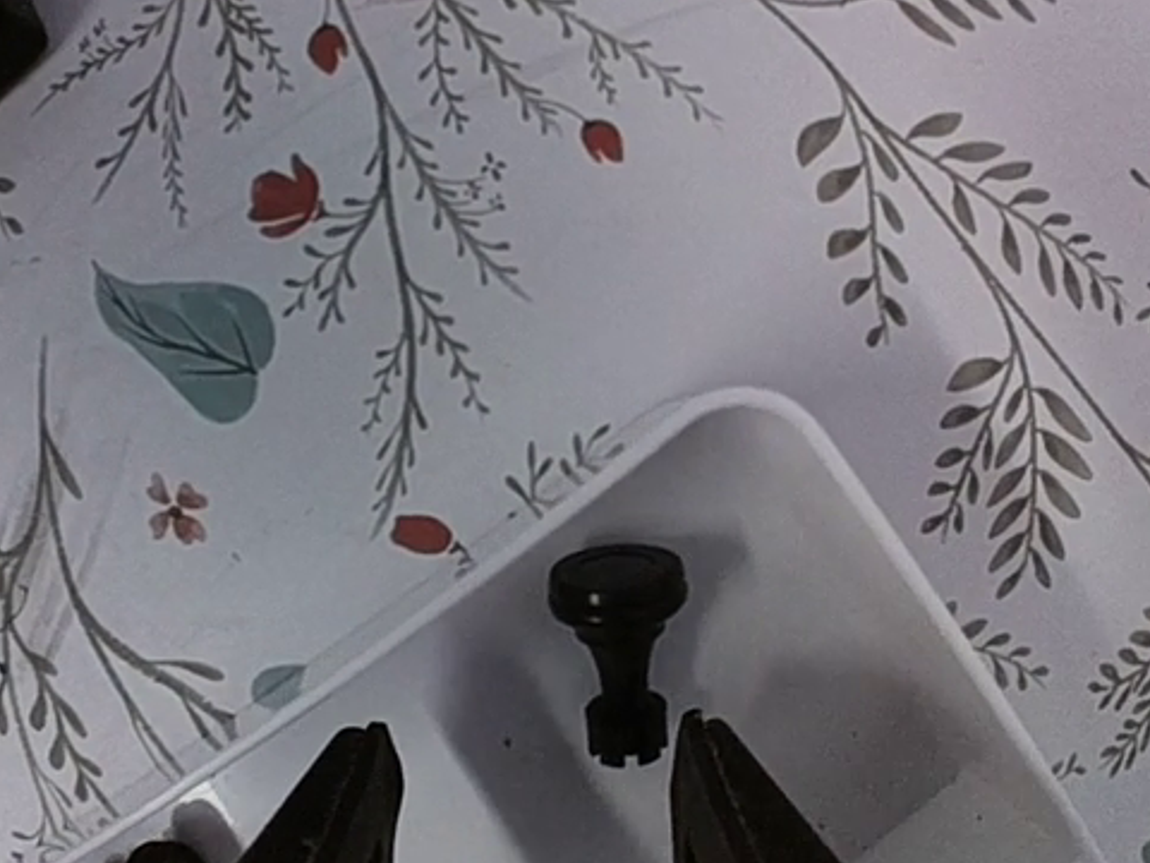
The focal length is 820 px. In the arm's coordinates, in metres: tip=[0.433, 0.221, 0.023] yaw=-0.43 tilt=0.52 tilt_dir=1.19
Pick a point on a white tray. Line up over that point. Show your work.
White tray: at (810, 636)
Going straight down, the gripper lands at: (532, 719)
Offset right in the image: about 0.040 m
Offset up in the image: about 0.009 m
Image right, in the arm's axes = (cos(yaw), sin(yaw)) = (cos(-0.43), sin(-0.43)) = (0.909, -0.417)
Image up, in the arm's axes = (-sin(yaw), cos(yaw)) = (0.417, 0.909)
Move = offset right * image right + offset up * image up = 0.040 * (0.909, -0.417) + 0.009 * (0.417, 0.909) = (0.040, -0.008) m
Goal = tip + move = (0.433, 0.221) + (0.040, -0.008) = (0.473, 0.213) m
Length of the move = sqrt(0.040^2 + (-0.008)^2) = 0.041 m
Lined up before moving (within 0.02 m)? 0.041 >= 0.02, so no
